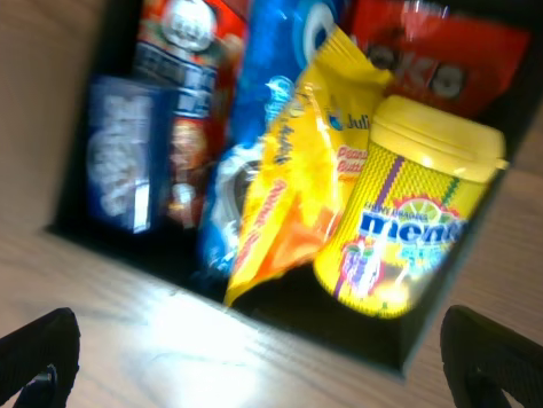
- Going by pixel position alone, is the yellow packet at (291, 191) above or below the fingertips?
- above
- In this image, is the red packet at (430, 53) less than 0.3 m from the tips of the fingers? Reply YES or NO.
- YES
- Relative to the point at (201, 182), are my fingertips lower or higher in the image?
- lower
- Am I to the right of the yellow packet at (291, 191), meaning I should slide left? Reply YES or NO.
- NO
